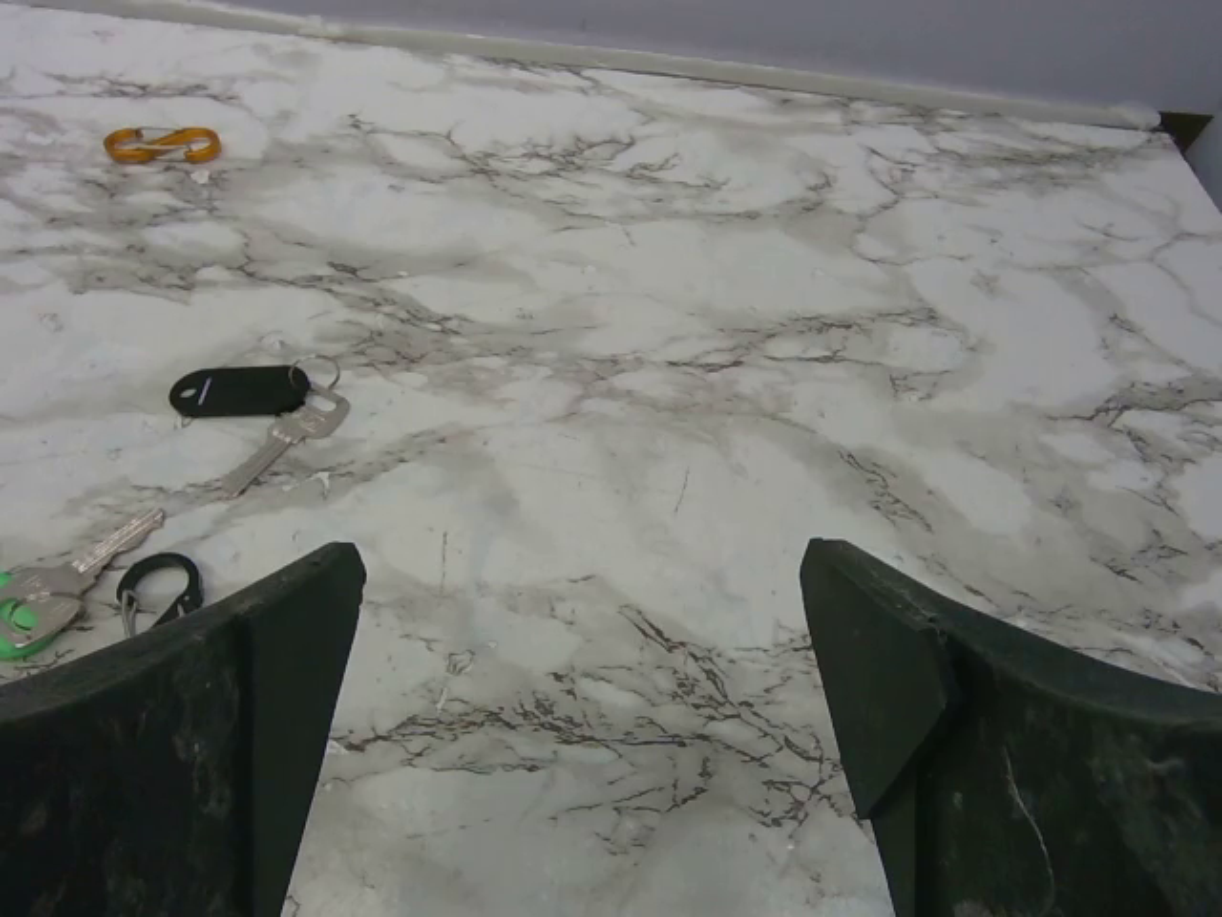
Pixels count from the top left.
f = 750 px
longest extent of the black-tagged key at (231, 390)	5.0cm
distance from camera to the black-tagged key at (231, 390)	27.0cm
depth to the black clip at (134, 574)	22.4cm
